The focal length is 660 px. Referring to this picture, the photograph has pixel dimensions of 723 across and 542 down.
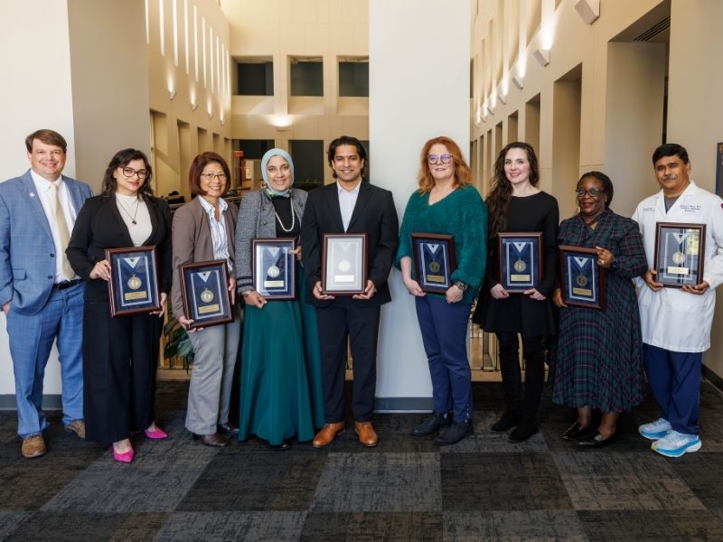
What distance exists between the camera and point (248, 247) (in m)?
4.16

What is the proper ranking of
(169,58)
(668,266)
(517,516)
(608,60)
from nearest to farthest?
(517,516), (668,266), (608,60), (169,58)

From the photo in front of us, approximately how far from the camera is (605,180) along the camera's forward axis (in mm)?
3973

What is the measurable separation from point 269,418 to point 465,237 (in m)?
1.69

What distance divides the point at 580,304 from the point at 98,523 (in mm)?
2950

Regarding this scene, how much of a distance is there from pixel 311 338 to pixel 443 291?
95 cm

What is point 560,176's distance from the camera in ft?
38.1

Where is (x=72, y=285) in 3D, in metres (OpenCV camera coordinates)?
(-1.91, 0.10, 4.37)

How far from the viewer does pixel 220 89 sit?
22953 millimetres

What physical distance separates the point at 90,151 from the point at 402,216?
8.06ft

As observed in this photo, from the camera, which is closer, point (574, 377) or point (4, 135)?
point (574, 377)

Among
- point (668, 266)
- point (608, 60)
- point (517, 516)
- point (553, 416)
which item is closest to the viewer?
point (517, 516)

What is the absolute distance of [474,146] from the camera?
28.2m

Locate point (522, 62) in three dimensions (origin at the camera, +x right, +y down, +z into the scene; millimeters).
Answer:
(3524, -4551, 14430)

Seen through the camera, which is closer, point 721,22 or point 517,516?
point 517,516

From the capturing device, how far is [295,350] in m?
4.25

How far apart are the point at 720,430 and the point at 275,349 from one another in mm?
3027

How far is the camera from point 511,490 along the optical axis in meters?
3.60

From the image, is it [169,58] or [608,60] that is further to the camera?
[169,58]

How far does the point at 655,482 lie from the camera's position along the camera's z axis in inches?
144

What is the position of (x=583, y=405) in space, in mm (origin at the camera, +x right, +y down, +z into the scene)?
(1383, 837, 4117)

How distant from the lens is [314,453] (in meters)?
4.16

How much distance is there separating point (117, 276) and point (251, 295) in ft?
2.63
